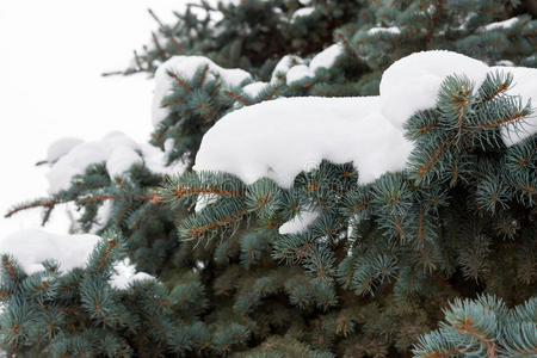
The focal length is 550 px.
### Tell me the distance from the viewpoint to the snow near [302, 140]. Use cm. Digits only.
79.4

